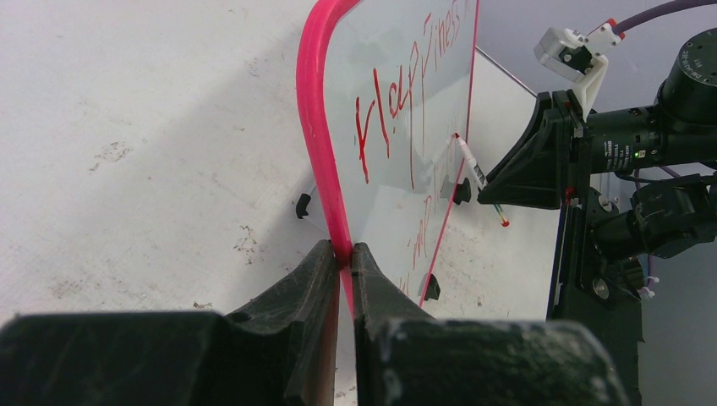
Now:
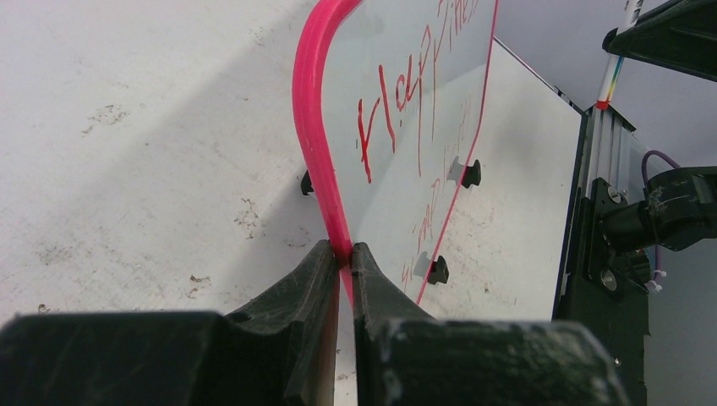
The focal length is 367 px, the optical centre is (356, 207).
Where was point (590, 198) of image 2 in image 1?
[581, 207]
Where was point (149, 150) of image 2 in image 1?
[151, 184]
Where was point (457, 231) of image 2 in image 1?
[450, 247]
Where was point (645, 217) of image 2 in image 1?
[634, 227]
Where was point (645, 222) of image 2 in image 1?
[634, 232]
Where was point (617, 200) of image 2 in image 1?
[608, 208]
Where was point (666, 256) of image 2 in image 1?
[657, 264]
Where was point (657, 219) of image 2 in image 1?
[645, 230]
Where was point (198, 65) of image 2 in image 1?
[196, 99]
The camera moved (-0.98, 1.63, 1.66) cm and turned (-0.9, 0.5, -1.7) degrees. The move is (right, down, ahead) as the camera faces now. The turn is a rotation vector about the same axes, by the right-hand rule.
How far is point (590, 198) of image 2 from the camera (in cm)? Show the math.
Same point in image 1: (581, 207)
Lens distortion: small
With the camera's turn undone = (581, 207) rotated by (0.9, -0.5, 1.7) degrees = (577, 208)
Shift in x = 577 - 590 = -13 px
Pixels from centre = 577 - 356 = 221 px
Depth = (focal length * move right - pixels from centre * move ahead) / shift = (367 * (-0.98) - 221 * 1.66) / (-13) = (-359.66 - 366.86) / (-13) = -726.52 / (-13) = 55.9 cm
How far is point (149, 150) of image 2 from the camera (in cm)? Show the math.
Same point in image 1: (151, 184)
Lens distortion: small
With the camera's turn undone = (151, 184) rotated by (0.9, -0.5, 1.7) degrees = (147, 172)
Shift in y = 172 - 150 = 22 px
Pixels from centre = 172 - 207 = -35 px
Depth = (focal length * move down - pixels from centre * move ahead) / shift = (367 * 1.63 - (-35) * 1.66) / 22 = (598.21 - (-58.1)) / 22 = 656.31 / 22 = 29.8 cm
